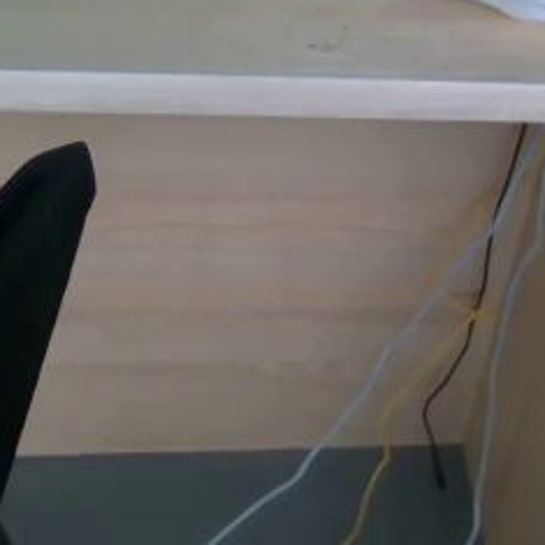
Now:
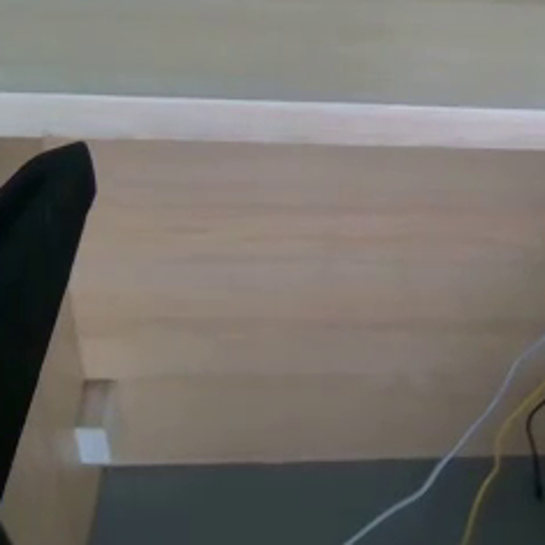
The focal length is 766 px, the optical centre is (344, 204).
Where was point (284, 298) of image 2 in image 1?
[162, 284]
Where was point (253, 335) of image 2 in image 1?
[138, 322]
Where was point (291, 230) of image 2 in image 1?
[159, 217]
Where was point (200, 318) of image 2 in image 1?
[82, 305]
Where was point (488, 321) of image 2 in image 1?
[371, 308]
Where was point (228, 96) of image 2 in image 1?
out of view
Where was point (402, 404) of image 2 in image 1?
[296, 392]
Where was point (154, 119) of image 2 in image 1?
out of view
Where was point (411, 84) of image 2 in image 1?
out of view
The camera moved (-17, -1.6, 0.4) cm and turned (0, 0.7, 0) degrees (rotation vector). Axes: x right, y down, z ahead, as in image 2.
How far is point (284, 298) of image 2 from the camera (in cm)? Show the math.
In image 1: (162, 284)
Lens distortion: small
Corrected for the turn = (162, 284) rotated by (0, -0.7, 0) degrees = (152, 284)
Disparity in x = 152 - 284 = -132 px
Pixels from centre = 152 - 344 = -192 px
Depth = (focal length · move right - pixels from centre · move ahead) / disparity = (766 · (-17) - (-192) · 0.4) / (-132) = (-13022 - (-76.8)) / (-132) = -12945.2 / (-132) = 98.1 cm
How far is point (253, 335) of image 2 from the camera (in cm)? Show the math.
In image 1: (138, 322)
Lens distortion: small
Corrected for the turn = (138, 322) rotated by (0, -0.7, 0) degrees = (128, 322)
Disparity in x = 128 - 253 = -125 px
Pixels from centre = 128 - 344 = -216 px
Depth = (focal length · move right - pixels from centre · move ahead) / disparity = (766 · (-17) - (-216) · 0.4) / (-125) = (-13022 - (-86.4)) / (-125) = -12935.6 / (-125) = 103.5 cm
